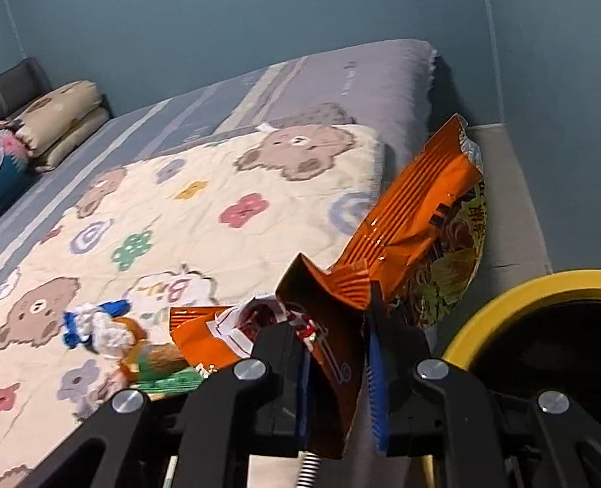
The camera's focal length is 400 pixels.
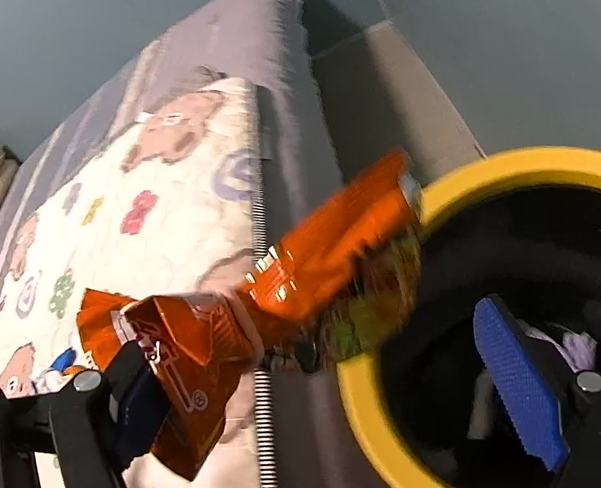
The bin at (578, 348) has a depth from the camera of 347 mm.
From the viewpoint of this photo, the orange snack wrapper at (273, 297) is 120 mm away.
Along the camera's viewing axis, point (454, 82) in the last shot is 869 mm out.
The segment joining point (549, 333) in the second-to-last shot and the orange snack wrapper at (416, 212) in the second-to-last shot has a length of 272 mm.
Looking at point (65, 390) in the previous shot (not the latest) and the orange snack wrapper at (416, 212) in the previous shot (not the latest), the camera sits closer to the orange snack wrapper at (416, 212) in the previous shot (not the latest).
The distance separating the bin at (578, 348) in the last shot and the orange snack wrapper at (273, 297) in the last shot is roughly 395 mm.
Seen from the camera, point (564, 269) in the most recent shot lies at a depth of 312 mm.
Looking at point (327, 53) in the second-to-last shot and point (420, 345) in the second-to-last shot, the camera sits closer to point (420, 345) in the second-to-last shot.
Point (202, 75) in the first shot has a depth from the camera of 1839 mm.
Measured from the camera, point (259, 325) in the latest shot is 116 mm away.
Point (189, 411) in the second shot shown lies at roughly 97 mm from the camera.
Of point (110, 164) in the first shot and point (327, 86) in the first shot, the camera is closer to point (327, 86) in the first shot.
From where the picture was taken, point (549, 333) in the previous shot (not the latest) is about 311 mm away.
